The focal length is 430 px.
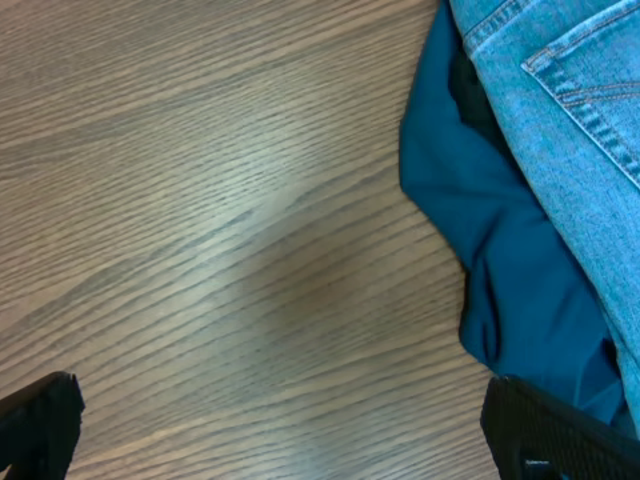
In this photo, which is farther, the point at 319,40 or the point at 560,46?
the point at 319,40

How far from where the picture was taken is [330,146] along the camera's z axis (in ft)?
0.962

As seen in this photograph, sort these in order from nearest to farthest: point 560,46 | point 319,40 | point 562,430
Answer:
1. point 562,430
2. point 560,46
3. point 319,40

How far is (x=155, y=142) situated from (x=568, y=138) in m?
0.257

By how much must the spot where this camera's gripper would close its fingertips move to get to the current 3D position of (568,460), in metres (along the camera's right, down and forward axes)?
(0.048, 0.001, -0.022)

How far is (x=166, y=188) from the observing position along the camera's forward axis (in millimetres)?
284

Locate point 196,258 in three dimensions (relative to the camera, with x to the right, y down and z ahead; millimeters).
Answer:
(-84, 12, 289)

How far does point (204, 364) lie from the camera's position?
0.292 metres

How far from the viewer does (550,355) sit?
287mm

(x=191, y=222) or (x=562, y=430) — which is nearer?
(x=562, y=430)

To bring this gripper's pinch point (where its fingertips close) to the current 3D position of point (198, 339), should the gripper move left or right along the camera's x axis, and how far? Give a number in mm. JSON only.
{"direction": "left", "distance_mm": 75}

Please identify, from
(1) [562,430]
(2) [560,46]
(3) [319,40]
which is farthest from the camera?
(3) [319,40]

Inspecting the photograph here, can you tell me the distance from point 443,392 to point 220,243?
0.186m

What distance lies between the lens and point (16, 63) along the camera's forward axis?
271 millimetres

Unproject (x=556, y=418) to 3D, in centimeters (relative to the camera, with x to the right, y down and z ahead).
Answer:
(3.9, 3.0, 7.5)

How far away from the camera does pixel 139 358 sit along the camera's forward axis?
28.8 centimetres

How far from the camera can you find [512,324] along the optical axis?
0.915 feet

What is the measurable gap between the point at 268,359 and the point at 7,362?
0.596 feet

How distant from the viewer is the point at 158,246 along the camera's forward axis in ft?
0.938

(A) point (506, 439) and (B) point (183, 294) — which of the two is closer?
(A) point (506, 439)

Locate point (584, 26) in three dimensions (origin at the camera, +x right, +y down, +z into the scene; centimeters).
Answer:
(14.9, -12.2, 25.7)

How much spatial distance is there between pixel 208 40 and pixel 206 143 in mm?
69

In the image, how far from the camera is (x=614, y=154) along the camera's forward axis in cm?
26.3

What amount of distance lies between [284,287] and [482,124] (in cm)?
16.6

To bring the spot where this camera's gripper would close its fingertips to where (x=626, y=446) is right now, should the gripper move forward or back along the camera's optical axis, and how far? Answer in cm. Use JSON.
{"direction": "back", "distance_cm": 2.8}

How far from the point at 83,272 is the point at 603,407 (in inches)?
13.84

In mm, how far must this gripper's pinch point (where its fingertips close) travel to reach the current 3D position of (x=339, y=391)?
220
